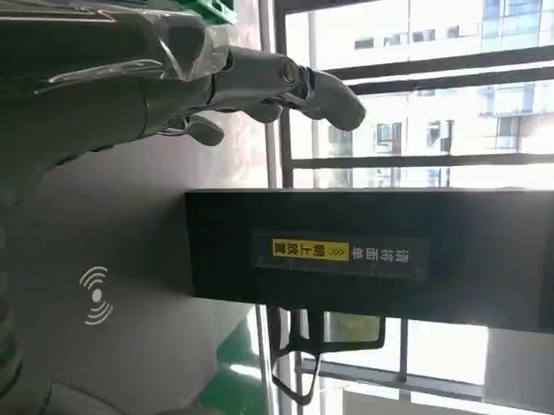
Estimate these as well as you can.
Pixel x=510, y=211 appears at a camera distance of 36.8 cm.
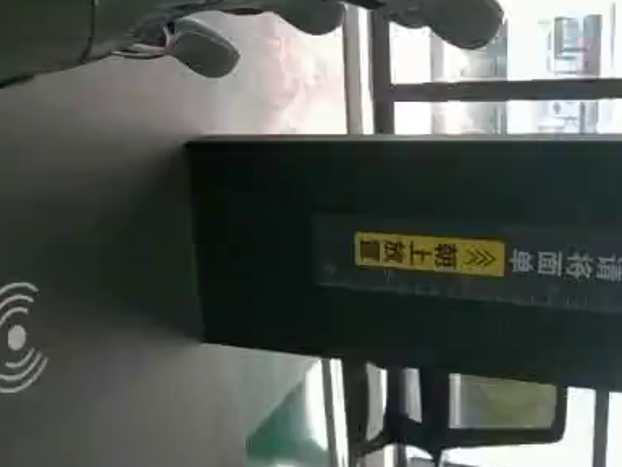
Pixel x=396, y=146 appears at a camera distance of 42.5 cm.
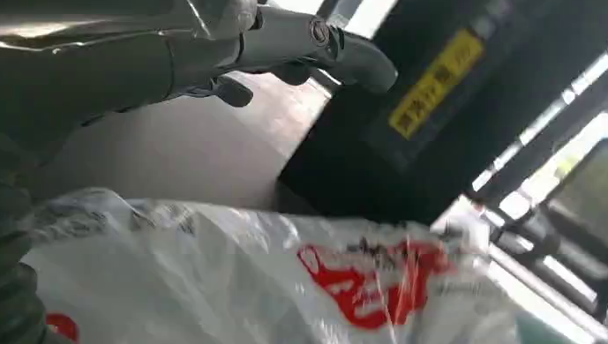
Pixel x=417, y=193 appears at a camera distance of 33.2 cm.
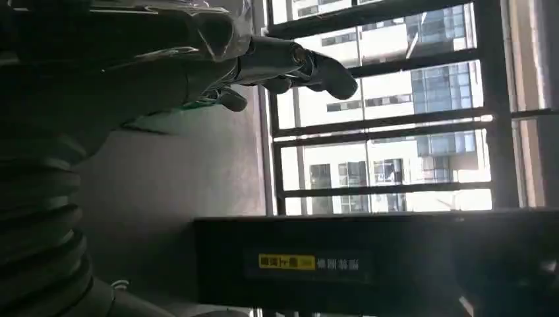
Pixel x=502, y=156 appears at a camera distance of 200.9 cm.
